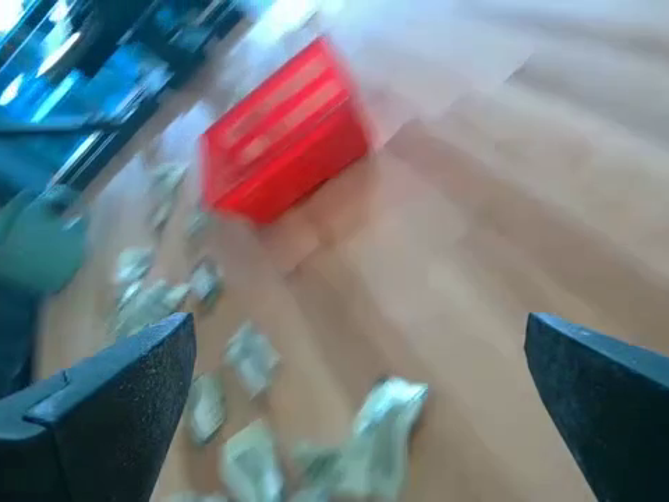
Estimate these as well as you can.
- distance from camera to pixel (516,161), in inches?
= 11.3
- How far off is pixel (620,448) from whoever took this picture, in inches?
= 3.1
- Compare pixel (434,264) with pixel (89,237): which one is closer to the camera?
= pixel (434,264)
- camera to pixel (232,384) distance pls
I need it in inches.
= 13.1
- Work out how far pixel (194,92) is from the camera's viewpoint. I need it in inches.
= 25.9
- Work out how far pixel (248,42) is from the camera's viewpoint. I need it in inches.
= 25.0
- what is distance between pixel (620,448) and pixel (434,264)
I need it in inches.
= 8.2
